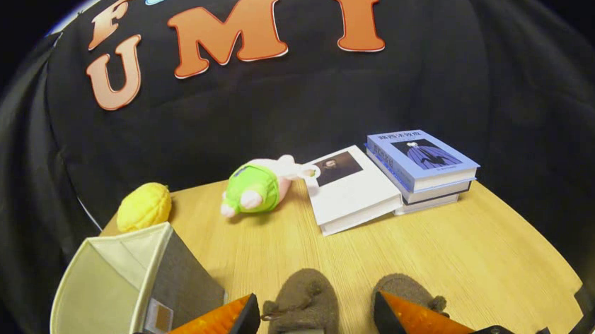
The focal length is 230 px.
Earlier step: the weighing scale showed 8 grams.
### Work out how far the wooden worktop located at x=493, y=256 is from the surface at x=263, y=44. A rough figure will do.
Approximately 83 cm

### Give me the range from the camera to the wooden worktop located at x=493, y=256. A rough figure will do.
Approximately 25 cm

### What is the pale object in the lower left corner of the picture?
It is an open storage box or bin.

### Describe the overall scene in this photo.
A light wooden table stands in front of a black cloth backdrop decorated with large orange letters. On it are thick books, a plush toy dressed in green, a soft yellow item, an open pale bin and a pair of fuzzy brownish-grey slippers. The orange-tipped fingers of a gripper reach in from the bottom edge.

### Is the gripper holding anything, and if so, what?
The gripper does not appear to be holding anything, as its orange-tipped fingers are apart.

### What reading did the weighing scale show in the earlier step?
8 grams

